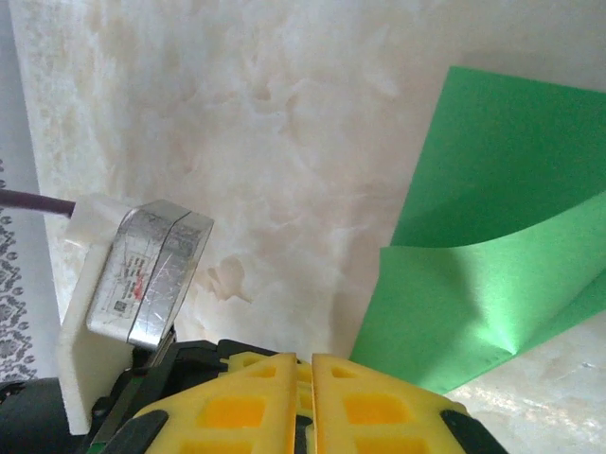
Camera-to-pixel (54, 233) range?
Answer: 55.1 cm
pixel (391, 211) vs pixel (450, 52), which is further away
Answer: pixel (391, 211)
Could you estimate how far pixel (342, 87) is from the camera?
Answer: 14.9 cm
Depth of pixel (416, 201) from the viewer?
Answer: 13.1 cm
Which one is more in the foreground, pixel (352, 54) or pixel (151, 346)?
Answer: pixel (151, 346)
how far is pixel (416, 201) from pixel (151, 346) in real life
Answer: 10.0 cm
